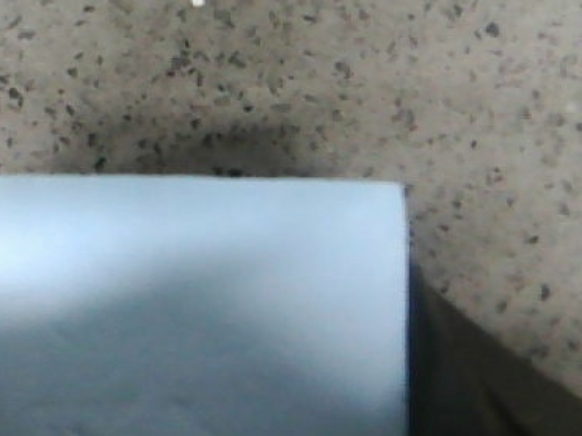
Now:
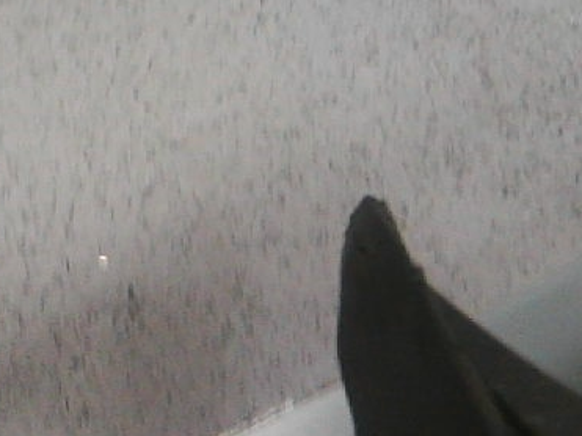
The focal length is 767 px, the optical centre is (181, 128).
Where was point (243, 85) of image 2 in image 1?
out of view
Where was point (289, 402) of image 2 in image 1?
out of view
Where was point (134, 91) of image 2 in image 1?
out of view
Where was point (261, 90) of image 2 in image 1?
out of view
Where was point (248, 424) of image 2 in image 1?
out of view
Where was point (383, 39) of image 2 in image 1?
out of view
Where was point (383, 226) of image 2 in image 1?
on the gripper
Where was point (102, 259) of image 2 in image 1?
out of view
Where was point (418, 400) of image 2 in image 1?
on the gripper
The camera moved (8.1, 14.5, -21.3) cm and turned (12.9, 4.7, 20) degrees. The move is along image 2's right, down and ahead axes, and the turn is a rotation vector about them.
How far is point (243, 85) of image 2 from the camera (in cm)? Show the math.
Same point in image 1: out of view, so can't triangulate
Depth ≈ 32.7 cm
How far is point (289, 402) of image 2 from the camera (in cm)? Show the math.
Same point in image 1: out of view, so can't triangulate
Depth ≈ 28.0 cm
